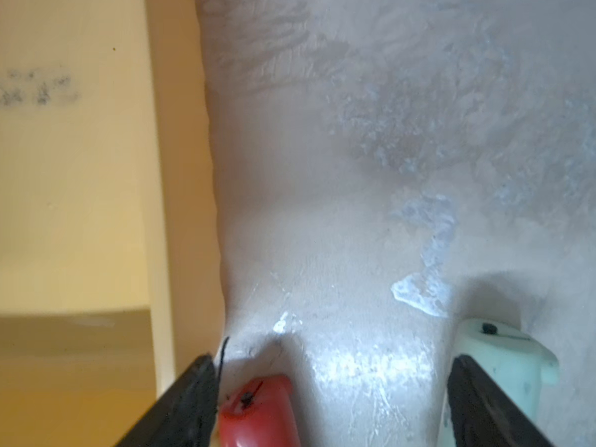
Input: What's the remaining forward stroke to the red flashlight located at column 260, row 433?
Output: Roughly 3.0cm
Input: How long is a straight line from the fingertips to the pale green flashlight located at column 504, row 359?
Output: Roughly 8.2cm
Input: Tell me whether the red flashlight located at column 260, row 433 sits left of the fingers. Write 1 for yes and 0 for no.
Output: 1
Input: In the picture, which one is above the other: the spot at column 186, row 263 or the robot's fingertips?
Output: The spot at column 186, row 263
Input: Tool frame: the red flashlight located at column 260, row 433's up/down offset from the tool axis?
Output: 7.7cm down
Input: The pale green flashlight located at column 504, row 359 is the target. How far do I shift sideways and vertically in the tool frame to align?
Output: 6.9cm right / 3.1cm down
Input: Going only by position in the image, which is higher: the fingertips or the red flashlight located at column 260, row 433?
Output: The fingertips
